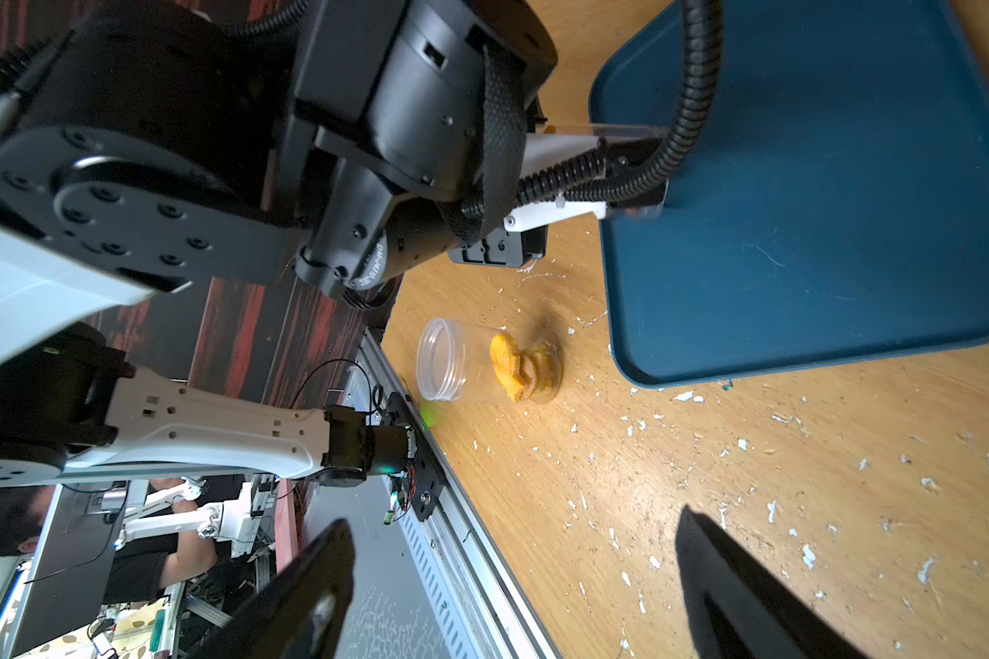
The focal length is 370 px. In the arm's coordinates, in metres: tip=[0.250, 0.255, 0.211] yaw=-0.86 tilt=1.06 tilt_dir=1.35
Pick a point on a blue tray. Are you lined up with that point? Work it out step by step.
Blue tray: pixel (840, 239)
Where the gripper would land if lowered straight down: (756, 491)
Offset right in the picture ≈ 0.068 m
Offset up in the picture ≈ 0.133 m
Picture right, in the arm's axes = (cos(yaw), sin(yaw)) = (cos(-0.86), sin(-0.86)) = (0.652, -0.758)
Picture up, in the arm's axes = (-sin(yaw), cos(yaw)) = (0.758, 0.652)
Move = offset right · picture right + offset up · picture up = 0.068 · (0.652, -0.758) + 0.133 · (0.758, 0.652) = (0.145, 0.035) m
Target = tip + move = (0.250, 0.255) + (0.145, 0.035) = (0.395, 0.290) m
Distance to move = √(0.145² + 0.035²) = 0.149 m
Lined up (within 0.02 m)? 0.149 ≥ 0.02, so no
